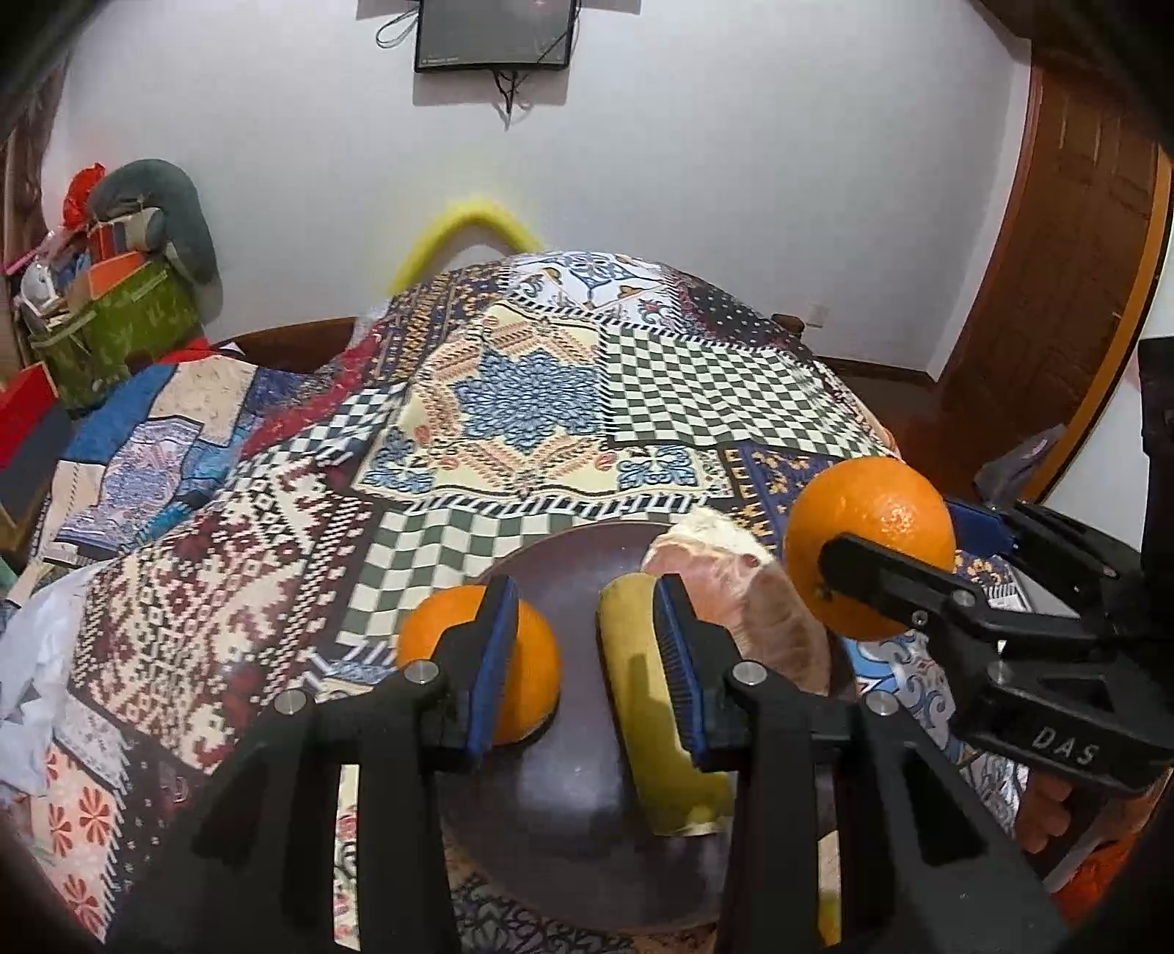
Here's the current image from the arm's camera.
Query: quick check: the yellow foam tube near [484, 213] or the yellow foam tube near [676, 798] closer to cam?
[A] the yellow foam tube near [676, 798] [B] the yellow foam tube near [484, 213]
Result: A
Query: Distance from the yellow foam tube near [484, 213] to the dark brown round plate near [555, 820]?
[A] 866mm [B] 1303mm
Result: B
